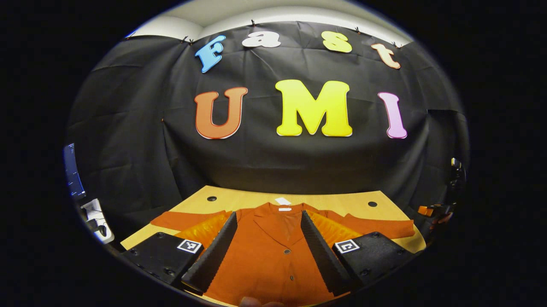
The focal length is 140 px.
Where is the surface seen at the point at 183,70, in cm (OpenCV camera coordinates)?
(-60.7, -66.2, 59.7)

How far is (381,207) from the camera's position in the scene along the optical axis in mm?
396

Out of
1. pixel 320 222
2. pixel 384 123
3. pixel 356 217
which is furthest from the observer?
pixel 384 123

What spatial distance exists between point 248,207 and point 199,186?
0.448 metres

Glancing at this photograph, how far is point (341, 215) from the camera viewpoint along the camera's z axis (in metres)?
0.419

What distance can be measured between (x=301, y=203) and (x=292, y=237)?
23.8cm

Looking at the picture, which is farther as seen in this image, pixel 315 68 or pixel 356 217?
pixel 315 68

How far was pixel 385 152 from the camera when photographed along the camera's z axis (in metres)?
0.490

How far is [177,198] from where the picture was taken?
69.2 centimetres

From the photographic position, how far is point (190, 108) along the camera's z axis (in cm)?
63.4

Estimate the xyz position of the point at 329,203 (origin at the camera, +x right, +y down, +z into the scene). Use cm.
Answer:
(24.2, 23.0, 51.4)

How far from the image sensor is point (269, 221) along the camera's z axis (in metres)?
0.406

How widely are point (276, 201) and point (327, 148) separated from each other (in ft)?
1.126

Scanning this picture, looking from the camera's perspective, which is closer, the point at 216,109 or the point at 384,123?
the point at 384,123

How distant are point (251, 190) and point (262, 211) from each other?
234 mm

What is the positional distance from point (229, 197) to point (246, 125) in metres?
0.405

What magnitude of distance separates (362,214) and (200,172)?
863 mm

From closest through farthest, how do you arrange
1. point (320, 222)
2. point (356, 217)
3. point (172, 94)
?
point (320, 222)
point (356, 217)
point (172, 94)

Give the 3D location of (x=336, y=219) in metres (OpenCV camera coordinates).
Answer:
(0.229, 0.256, 0.398)

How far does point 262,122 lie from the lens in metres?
0.579

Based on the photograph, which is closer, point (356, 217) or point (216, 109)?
point (356, 217)

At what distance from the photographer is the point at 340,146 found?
526 millimetres

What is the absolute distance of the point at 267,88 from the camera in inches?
21.30
